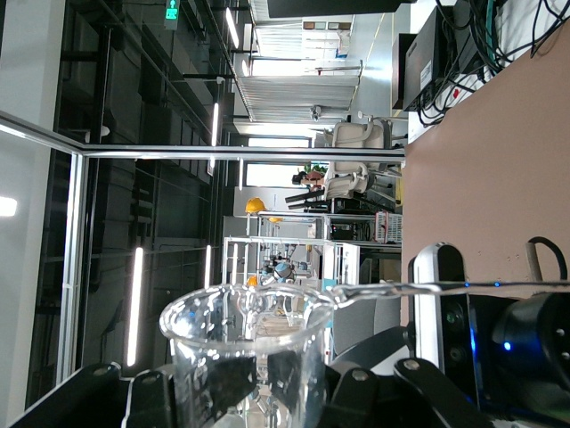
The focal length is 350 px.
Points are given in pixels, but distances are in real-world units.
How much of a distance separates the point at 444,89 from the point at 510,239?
1.552 ft

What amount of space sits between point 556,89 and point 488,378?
0.484 metres

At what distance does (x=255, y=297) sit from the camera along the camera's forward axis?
0.438ft

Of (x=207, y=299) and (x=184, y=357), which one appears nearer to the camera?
(x=184, y=357)

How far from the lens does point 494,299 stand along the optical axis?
207 millimetres

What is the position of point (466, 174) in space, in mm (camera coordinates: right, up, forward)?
(389, 89, 744)

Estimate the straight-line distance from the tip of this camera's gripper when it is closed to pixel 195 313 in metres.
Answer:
0.054

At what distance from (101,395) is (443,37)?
3.168 feet

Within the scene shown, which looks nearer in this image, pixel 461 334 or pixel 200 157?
pixel 461 334

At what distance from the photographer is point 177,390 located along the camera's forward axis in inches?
3.79

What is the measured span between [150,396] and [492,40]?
0.797m

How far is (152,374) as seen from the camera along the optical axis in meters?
0.106

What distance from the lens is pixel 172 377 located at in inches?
4.26

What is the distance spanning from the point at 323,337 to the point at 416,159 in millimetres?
1061

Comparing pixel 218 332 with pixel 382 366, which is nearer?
pixel 218 332

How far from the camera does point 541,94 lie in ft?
1.698

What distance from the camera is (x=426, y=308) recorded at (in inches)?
8.67

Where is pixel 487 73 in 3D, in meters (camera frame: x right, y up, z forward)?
(0.399, 0.282, 0.679)

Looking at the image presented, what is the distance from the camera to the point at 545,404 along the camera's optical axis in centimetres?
17.0

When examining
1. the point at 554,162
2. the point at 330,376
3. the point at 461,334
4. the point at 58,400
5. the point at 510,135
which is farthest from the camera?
the point at 510,135

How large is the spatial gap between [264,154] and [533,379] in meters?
1.088

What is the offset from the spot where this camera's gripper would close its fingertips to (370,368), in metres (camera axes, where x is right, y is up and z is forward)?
(0.081, -0.069, 0.123)

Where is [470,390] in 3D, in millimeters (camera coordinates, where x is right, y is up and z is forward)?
(106, -100, 196)

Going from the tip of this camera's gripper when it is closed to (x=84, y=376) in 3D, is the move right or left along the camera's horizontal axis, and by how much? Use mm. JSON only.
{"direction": "left", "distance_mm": 46}

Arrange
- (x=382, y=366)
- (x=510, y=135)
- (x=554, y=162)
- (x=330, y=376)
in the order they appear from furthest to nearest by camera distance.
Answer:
(x=510, y=135)
(x=554, y=162)
(x=382, y=366)
(x=330, y=376)

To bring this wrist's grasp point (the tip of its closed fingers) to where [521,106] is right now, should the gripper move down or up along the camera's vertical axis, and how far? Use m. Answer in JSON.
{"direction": "up", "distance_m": 0.240}

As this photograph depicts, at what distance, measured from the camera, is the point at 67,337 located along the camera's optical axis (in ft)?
3.813
